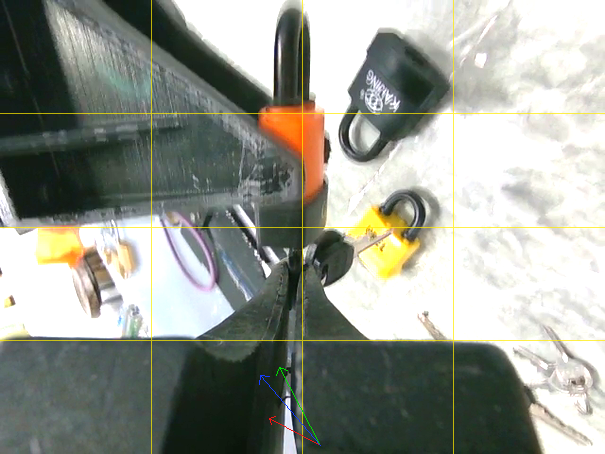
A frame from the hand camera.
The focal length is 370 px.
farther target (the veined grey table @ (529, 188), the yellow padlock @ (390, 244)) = yellow padlock
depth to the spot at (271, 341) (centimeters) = 7.4
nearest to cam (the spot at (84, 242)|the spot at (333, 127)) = spot at (333, 127)
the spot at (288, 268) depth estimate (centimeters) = 13.6
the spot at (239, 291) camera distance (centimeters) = 48.5
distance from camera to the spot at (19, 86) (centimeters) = 9.9
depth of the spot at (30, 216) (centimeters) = 10.2
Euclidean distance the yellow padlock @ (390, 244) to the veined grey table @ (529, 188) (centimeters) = 9.4
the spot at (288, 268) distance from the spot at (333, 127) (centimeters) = 20.1
